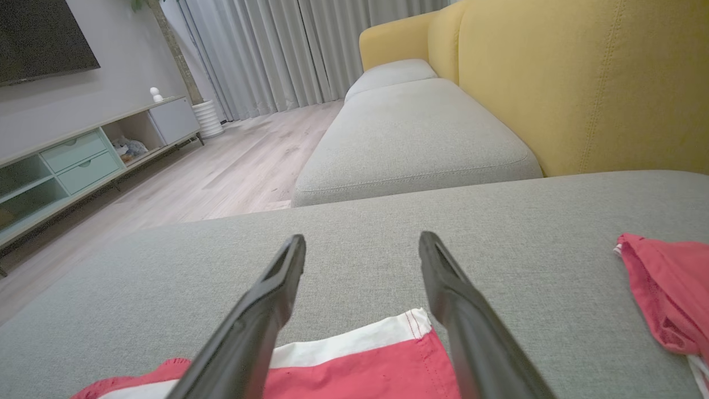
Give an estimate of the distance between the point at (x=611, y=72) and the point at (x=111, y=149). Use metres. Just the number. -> 2.673
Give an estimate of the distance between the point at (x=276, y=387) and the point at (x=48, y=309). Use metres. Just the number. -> 0.431
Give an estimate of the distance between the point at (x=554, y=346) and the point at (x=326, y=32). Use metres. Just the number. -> 3.803
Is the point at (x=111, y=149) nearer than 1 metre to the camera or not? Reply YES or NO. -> NO
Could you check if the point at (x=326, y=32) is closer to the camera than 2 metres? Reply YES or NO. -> NO
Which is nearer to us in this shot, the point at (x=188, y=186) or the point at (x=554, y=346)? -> point at (x=554, y=346)
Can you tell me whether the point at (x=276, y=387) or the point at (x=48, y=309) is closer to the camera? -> point at (x=276, y=387)
